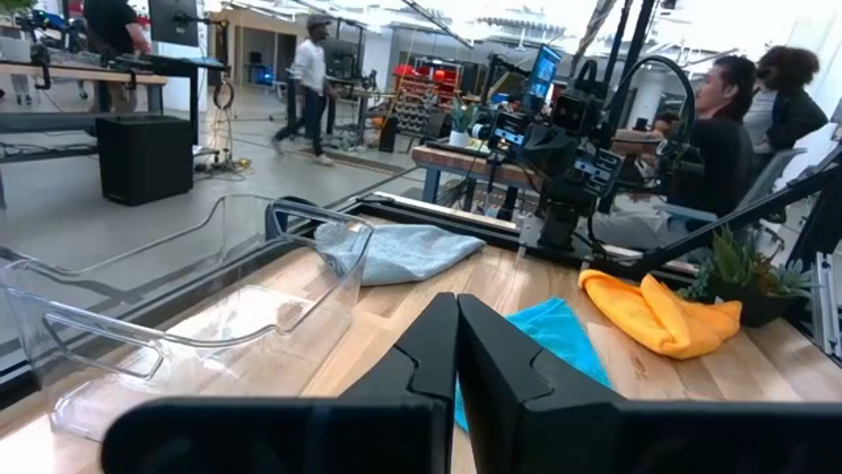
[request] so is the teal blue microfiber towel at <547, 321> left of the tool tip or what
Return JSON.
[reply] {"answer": false}
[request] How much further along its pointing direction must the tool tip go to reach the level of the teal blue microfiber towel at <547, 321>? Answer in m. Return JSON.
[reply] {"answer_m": 0.347}
